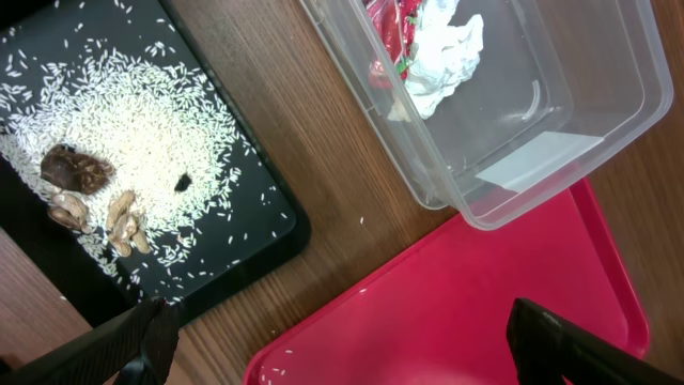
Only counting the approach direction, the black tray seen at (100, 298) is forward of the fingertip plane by 15 centimeters.
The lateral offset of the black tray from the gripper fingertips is 21 centimeters to the left.
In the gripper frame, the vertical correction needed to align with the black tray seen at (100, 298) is 14 centimeters down.
